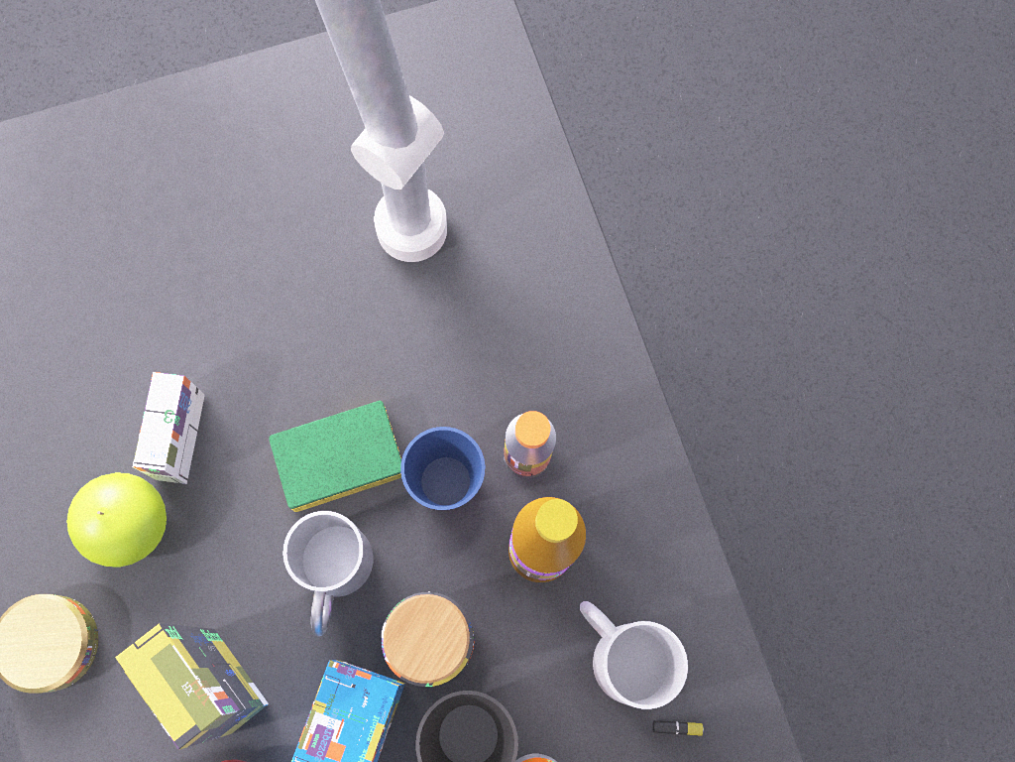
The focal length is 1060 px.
**Estimate the real-world distance between the bottle at <546, 539> and the sponge at <336, 456>. Round it.**
Somewhere around 11in.

**What's the camera depth reading for the bottle at <546, 539>? Round it.**
Looks like 31in.

**Range to the box at <169, 428>? Round it.**
The depth is 37in.

**Distance from the box at <169, 428> to the can at <46, 643>? Round it.**
About 8in.

**Depth reading at the can at <46, 643>? Round it.**
I'd say 37in.

